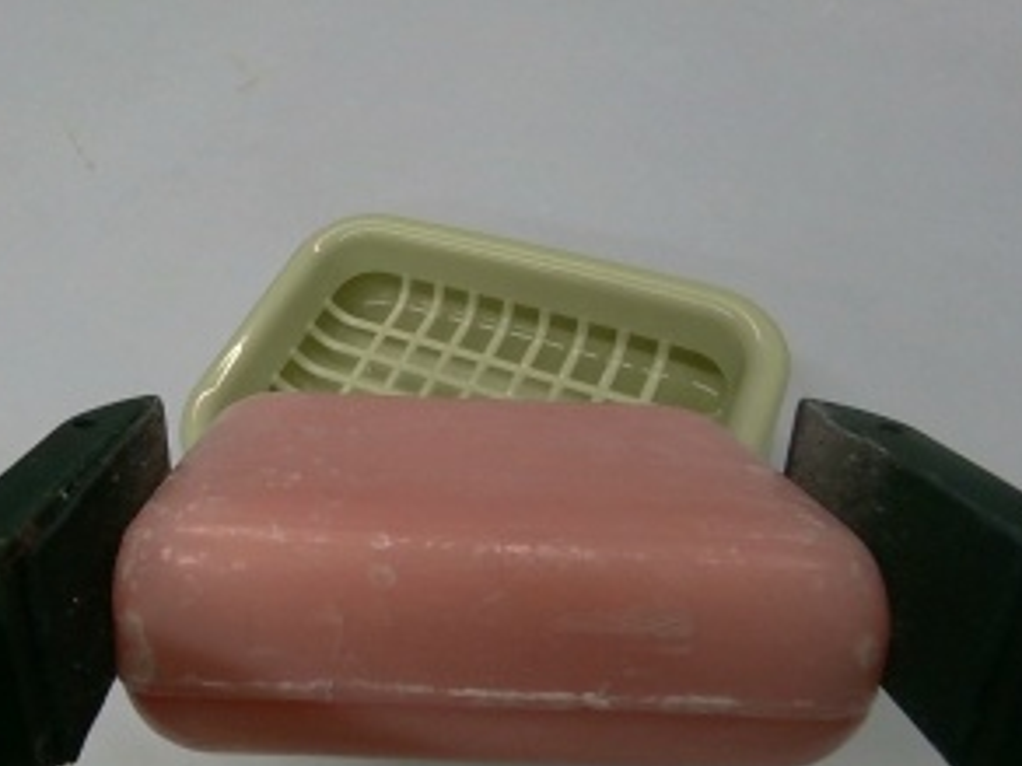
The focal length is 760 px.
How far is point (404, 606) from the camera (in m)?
0.068
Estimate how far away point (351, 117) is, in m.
0.281
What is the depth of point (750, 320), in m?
0.159
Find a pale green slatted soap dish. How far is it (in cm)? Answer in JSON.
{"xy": [411, 309], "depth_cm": 20.2}
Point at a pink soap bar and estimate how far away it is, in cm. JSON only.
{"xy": [456, 578], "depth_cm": 6.8}
